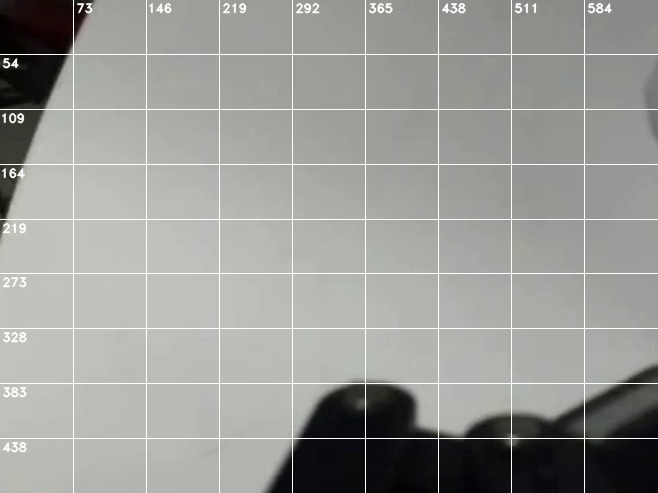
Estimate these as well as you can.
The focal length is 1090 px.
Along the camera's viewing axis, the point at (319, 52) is 37.9 cm out.
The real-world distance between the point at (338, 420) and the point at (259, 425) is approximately 26.9 cm.
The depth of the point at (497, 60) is 34.8 cm.
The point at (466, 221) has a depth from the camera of 35.4 cm.
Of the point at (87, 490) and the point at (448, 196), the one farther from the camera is the point at (87, 490).
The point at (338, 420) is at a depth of 13.0 cm.
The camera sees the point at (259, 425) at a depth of 39.5 cm.
